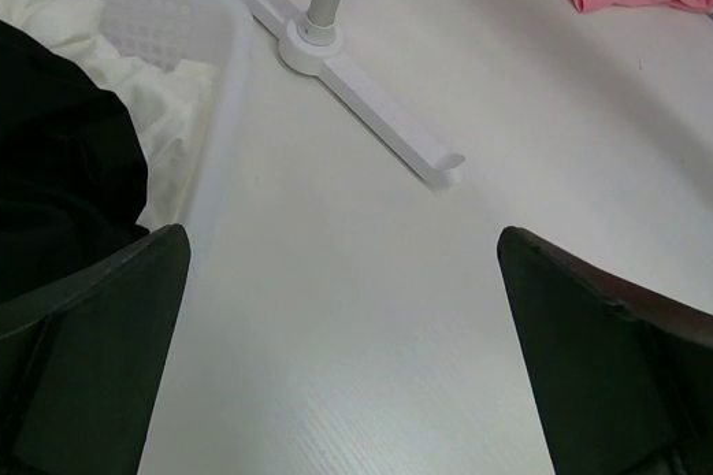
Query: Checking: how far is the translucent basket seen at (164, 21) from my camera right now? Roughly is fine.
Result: 39 cm.
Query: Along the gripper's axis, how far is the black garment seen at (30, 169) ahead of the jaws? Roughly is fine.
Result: 9 cm.
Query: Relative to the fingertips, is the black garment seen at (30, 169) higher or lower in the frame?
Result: Higher.
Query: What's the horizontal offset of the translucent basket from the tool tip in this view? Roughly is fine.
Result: Left by 14 cm.
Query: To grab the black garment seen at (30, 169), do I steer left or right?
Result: Left.
